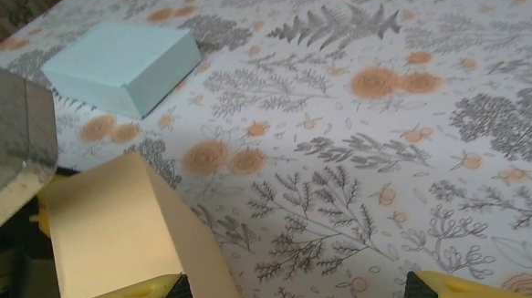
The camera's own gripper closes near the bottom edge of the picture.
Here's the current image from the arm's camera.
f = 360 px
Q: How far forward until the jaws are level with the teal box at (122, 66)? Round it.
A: 30 cm
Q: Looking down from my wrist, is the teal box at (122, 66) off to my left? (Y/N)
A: Y
